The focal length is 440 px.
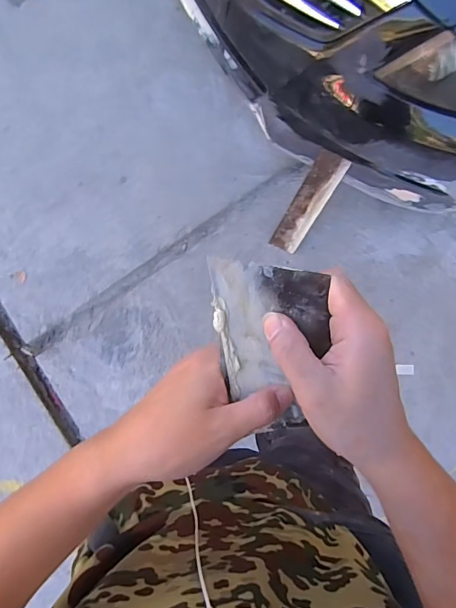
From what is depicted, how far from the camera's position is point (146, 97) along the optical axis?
1389mm

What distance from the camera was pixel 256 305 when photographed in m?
0.29

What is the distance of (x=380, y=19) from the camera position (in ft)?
2.73

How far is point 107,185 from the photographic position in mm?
1354

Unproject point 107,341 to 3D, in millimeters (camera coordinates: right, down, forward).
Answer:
(-358, 113, 1323)

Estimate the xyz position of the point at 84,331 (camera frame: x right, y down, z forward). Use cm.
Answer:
(-42.5, 8.3, 132.0)

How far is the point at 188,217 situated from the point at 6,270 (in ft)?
1.81

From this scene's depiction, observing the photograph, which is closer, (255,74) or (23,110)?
(255,74)

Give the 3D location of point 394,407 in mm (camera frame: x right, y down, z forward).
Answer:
(102, 63, 268)

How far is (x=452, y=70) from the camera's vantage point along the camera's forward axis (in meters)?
0.91

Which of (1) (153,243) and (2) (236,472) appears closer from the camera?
(2) (236,472)

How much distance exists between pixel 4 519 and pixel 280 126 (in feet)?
3.64

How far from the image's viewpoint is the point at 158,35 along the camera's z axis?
4.684ft

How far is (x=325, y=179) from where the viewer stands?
1208mm

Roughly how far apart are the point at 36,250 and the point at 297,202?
778 mm

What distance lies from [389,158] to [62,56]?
1.05m

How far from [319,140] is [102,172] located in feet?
2.16

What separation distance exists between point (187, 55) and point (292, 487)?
53.91 inches

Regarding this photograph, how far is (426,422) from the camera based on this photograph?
1378 mm

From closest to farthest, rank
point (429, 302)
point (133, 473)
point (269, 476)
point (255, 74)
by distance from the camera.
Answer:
point (133, 473) < point (269, 476) < point (255, 74) < point (429, 302)

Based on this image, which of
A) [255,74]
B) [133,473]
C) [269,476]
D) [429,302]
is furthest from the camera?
[429,302]

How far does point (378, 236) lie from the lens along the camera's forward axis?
1428mm
